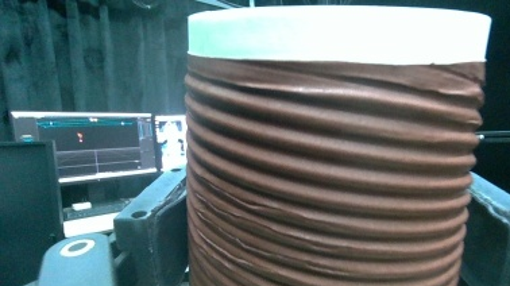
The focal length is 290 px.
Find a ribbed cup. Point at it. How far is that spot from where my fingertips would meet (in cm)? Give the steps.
Where the fingertips would meet: pixel (312, 178), depth ≈ 11.2 cm
Ribbed cup: pixel (329, 203), depth ≈ 5.1 cm
Forward = object depth - fingertip depth = 5.1 - 11.2 = -6.1 cm
Right of the fingertips ≈ -0.3 cm
Down from the fingertips ≈ 0.1 cm
Straight-line distance = √(forward² + right² + down²) = √((-6.1)² + (-0.3)² + 0.1²) = 6.1 cm
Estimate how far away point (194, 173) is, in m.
0.06
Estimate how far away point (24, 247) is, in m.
1.24
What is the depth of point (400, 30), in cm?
4.7
